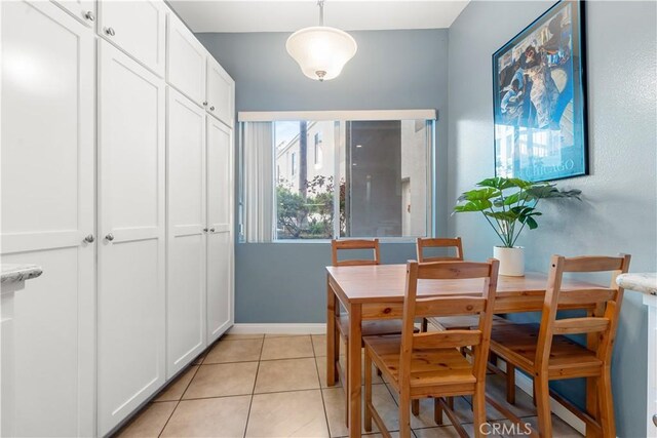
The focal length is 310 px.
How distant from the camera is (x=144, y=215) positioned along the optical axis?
1709mm

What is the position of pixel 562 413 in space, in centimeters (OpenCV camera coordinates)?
(133, 111, 175)

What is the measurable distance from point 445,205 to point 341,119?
4.42 feet

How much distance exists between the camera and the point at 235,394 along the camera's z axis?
198 cm

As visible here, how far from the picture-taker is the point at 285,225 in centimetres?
314

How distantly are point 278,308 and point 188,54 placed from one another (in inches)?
89.3

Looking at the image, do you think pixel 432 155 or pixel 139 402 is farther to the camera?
pixel 432 155

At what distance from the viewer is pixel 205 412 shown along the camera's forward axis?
1794 mm

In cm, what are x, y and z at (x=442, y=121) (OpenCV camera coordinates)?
(114, -98, 306)

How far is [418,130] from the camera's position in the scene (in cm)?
313

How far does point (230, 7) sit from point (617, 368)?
3.59 m

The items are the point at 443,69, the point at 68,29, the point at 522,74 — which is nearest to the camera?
the point at 68,29

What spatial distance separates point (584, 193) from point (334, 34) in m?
1.60

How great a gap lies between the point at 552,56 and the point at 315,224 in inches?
86.9

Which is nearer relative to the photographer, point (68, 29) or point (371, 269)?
point (68, 29)

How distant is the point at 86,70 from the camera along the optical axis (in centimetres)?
133

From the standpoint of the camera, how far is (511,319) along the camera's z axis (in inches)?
87.1

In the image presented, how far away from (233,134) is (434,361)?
2.56 meters

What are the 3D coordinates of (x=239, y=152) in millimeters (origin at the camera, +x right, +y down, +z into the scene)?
(-875, -657, 3014)

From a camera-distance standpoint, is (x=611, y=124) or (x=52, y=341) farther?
(x=611, y=124)

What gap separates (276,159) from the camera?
312 centimetres

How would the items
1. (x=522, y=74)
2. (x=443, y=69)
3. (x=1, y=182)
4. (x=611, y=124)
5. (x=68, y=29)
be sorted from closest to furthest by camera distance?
(x=1, y=182)
(x=68, y=29)
(x=611, y=124)
(x=522, y=74)
(x=443, y=69)

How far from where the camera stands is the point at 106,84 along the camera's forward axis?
1427 millimetres
